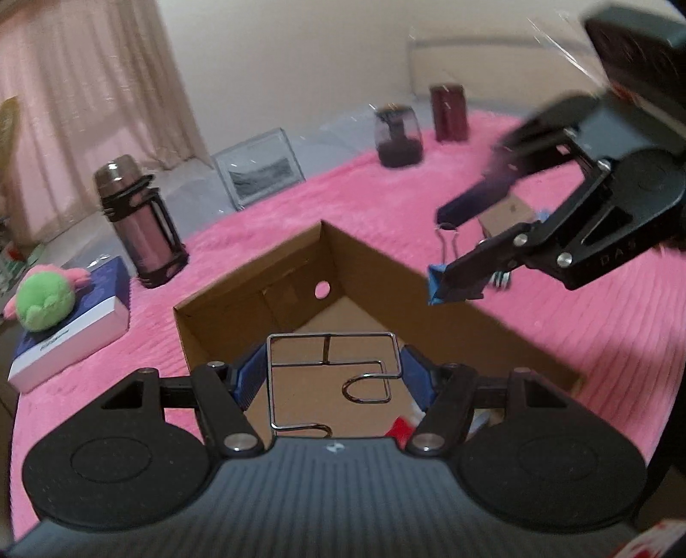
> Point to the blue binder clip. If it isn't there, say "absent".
(x=434, y=283)
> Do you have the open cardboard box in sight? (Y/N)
Y
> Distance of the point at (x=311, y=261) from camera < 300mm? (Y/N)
N
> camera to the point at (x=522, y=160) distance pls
172mm
